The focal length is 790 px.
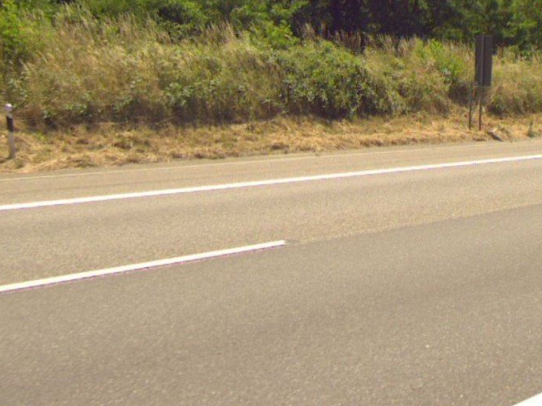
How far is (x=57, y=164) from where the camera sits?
46.9 ft

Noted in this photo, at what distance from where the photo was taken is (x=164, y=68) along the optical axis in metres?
18.6

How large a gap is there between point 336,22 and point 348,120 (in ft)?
57.4

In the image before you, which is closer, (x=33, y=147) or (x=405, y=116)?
(x=33, y=147)

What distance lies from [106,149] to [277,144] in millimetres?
4260

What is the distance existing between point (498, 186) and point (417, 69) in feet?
44.2

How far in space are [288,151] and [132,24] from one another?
18.6 feet

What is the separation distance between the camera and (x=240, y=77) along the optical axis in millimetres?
19946

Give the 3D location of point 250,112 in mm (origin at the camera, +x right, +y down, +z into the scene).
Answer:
(-503, -2186, 19667)

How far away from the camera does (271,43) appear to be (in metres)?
22.8

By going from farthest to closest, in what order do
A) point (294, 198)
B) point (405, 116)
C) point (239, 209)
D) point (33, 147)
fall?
point (405, 116)
point (33, 147)
point (294, 198)
point (239, 209)

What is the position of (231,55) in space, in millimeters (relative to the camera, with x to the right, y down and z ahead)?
(-1027, -3651, 20206)

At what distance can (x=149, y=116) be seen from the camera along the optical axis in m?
17.6

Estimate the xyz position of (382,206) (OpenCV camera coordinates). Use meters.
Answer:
(1.37, 0.03, 9.74)

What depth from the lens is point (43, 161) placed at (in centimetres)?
1414

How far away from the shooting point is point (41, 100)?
1614 centimetres

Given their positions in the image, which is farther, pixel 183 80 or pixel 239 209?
pixel 183 80

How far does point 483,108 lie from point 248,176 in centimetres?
1502

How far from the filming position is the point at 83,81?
17038 millimetres

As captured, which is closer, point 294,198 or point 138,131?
point 294,198

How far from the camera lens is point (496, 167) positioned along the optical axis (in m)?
14.4

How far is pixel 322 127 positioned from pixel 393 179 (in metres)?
7.54

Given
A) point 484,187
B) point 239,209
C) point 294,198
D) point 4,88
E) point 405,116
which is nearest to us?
point 239,209
